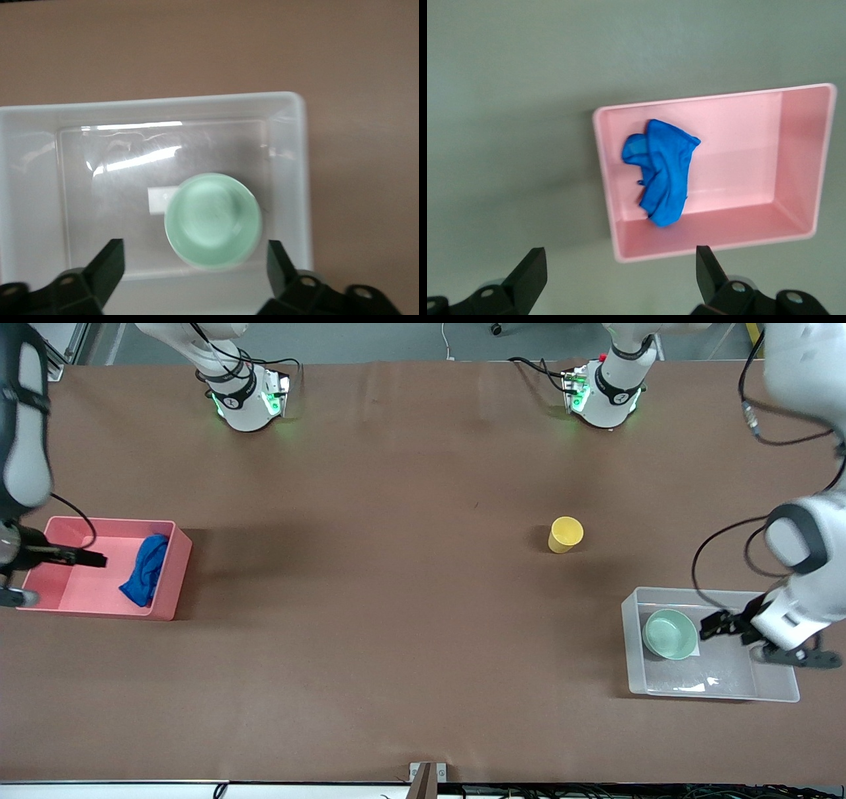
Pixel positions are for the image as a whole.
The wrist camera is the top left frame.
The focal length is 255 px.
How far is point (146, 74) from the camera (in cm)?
35.8
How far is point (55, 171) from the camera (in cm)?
34.7
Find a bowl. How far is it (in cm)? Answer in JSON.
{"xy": [213, 221], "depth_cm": 36.7}
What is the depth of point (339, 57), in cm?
36.7
